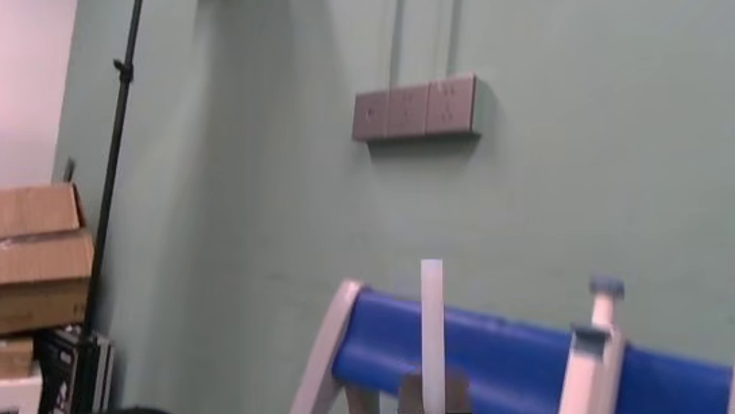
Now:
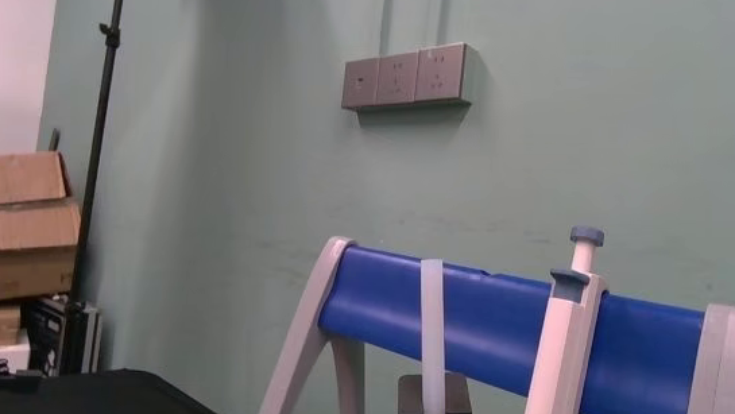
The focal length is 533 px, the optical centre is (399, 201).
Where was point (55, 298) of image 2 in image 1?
[68, 330]
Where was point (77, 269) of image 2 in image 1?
[90, 300]
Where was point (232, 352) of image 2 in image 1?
[244, 386]
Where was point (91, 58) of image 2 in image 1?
[104, 92]
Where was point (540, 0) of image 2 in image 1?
[548, 32]
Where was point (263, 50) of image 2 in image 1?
[274, 83]
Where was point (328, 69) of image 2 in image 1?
[338, 101]
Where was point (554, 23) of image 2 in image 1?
[564, 55]
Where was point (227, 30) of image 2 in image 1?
[238, 63]
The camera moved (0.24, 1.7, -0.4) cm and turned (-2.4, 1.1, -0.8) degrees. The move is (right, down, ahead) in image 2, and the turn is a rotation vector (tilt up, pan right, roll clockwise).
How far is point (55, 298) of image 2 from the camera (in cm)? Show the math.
In image 1: (68, 330)
Lens distortion: small
With the camera's turn undone = (68, 330) rotated by (2.4, -1.1, 0.8) degrees = (55, 303)
Parallax in y = 303 - 298 = 5 px, too small to triangulate
Depth by eye ≈ 168.4 cm
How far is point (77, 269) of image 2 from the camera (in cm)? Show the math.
In image 1: (90, 300)
Lens distortion: small
With the camera's turn undone = (90, 300) rotated by (2.4, -1.1, 0.8) degrees = (77, 274)
Parallax in y = 274 - 269 = 5 px, too small to triangulate
Depth by eye ≈ 114.9 cm
